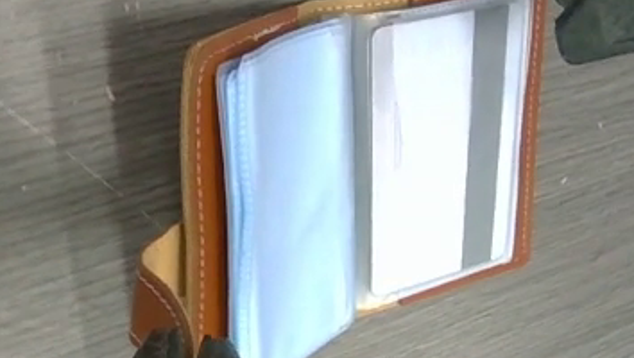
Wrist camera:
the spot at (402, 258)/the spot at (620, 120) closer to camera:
spot at (402, 258)
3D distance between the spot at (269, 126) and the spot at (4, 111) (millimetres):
66
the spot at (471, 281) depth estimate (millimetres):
276
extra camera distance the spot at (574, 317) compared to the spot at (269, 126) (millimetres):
139
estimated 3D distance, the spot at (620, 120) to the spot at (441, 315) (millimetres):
98
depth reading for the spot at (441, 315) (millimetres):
288
